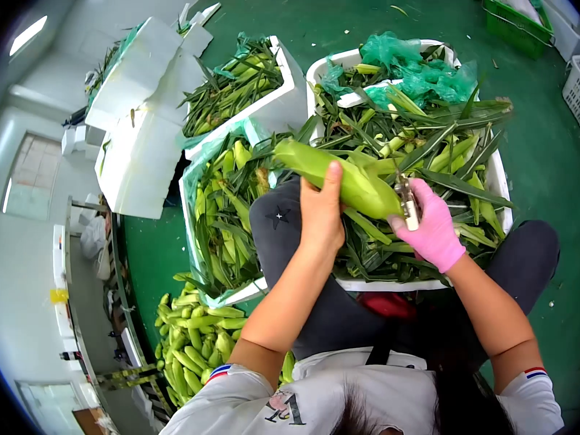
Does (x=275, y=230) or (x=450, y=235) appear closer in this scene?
(x=450, y=235)

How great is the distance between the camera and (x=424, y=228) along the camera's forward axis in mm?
260

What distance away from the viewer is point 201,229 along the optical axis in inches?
27.32

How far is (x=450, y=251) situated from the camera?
0.25m

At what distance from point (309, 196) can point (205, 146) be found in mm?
659

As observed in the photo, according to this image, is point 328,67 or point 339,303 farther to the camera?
point 328,67

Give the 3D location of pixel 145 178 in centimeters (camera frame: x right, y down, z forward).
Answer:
(-81.0, -21.2, 103.8)

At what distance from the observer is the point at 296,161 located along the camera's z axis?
0.30m

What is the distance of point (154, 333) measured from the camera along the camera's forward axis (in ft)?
5.06

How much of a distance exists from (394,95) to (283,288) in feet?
1.73

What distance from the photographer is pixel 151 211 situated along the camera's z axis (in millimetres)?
1191

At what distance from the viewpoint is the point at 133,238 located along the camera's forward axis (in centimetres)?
181.3

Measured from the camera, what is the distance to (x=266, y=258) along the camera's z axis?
1.514 ft

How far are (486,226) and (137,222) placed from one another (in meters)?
2.38

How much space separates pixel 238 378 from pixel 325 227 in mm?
233

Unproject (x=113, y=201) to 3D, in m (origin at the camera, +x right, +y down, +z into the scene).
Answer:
(-1.002, -0.085, 0.968)

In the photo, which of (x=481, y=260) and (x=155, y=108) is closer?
(x=481, y=260)

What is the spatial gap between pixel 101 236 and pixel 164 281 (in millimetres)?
1302

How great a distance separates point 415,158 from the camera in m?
0.41

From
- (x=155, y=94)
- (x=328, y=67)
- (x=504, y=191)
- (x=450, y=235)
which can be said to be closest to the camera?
(x=450, y=235)

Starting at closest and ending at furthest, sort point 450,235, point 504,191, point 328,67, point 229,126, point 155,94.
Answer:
point 450,235
point 504,191
point 328,67
point 229,126
point 155,94

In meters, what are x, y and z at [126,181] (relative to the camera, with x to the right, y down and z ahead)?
(-0.901, -0.188, 0.964)

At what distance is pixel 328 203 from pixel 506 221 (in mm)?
410
